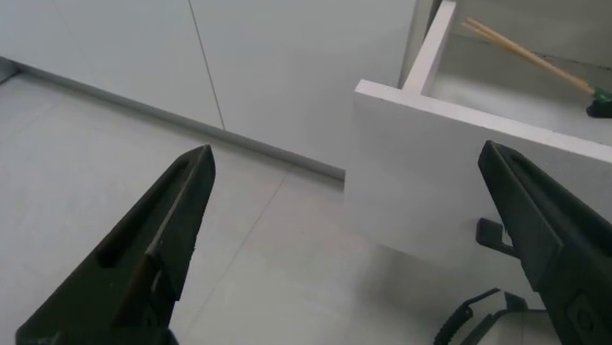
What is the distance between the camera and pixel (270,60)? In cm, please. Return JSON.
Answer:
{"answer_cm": 61.7}
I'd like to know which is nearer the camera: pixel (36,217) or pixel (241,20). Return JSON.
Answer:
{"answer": "pixel (241,20)"}
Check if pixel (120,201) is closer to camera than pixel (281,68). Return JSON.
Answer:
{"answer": false}
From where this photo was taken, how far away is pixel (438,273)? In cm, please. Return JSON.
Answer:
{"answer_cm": 69.1}
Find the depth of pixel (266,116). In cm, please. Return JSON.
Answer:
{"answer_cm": 72.4}
